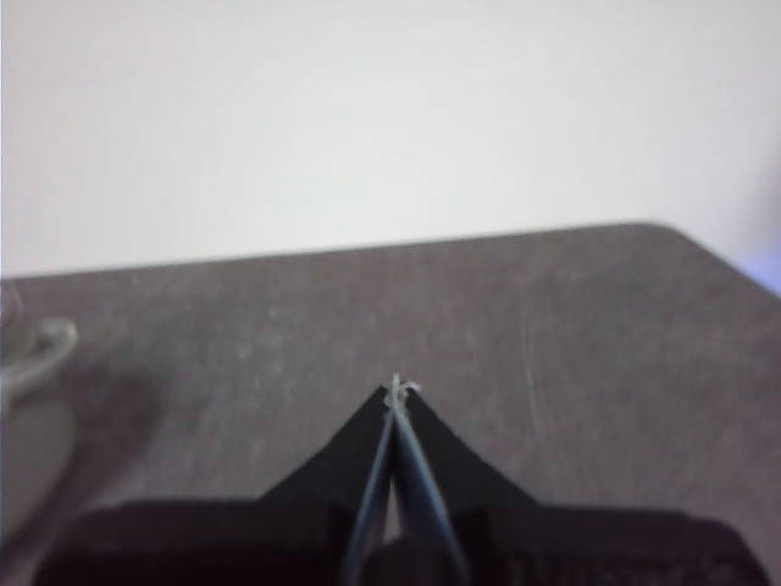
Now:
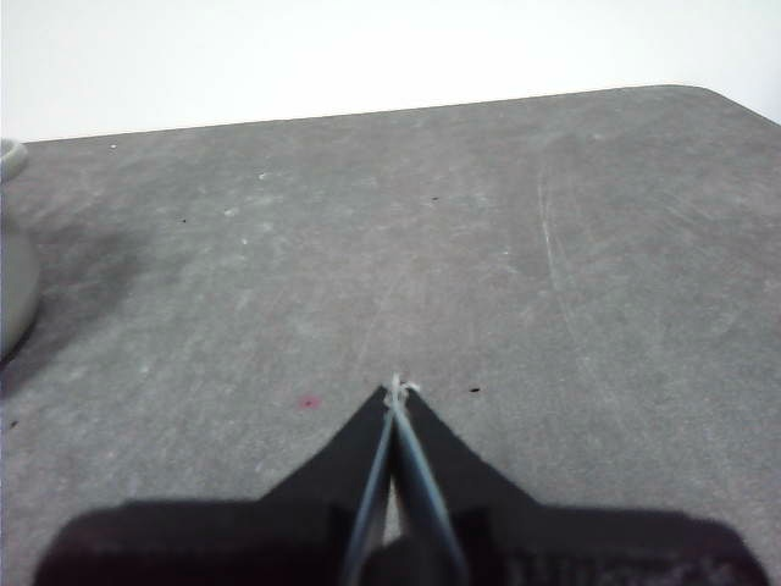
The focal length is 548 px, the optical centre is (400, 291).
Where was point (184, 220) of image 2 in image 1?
[202, 360]
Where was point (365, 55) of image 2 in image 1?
[366, 200]
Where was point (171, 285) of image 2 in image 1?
[191, 430]
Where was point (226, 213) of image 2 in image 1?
[241, 352]
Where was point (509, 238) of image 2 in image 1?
[496, 383]
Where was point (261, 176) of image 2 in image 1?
[272, 314]
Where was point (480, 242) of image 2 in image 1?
[469, 387]
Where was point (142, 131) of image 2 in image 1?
[161, 264]
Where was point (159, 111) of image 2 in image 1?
[179, 247]
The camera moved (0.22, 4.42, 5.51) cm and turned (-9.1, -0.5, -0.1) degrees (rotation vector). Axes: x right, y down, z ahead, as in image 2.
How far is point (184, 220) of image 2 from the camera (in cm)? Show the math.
In image 1: (202, 360)
Lens distortion: small
Without the rotation = (202, 360) rotated by (9.1, 0.5, 0.1) degrees = (209, 272)
Shift in y = 272 - 220 = 52 px
Pixels from centre = 272 - 291 = -19 px
Depth = (focal length * move down - pixels from centre * move ahead) / shift = (548 * 4.42 - (-19) * 5.51) / 52 = (2422.16 - (-104.69)) / 52 = 2526.85 / 52 = 48.6 cm
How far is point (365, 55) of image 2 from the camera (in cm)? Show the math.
In image 1: (366, 200)
Lens distortion: small
Without the rotation = (366, 200) rotated by (9.1, 0.5, 0.1) degrees = (370, 107)
Shift in y = 107 - 55 = 52 px
Pixels from centre = 107 - 291 = -184 px
Depth = (focal length * move down - pixels from centre * move ahead) / shift = (548 * 4.42 - (-184) * 5.51) / 52 = (2422.16 - (-1013.84)) / 52 = 3436 / 52 = 66.1 cm
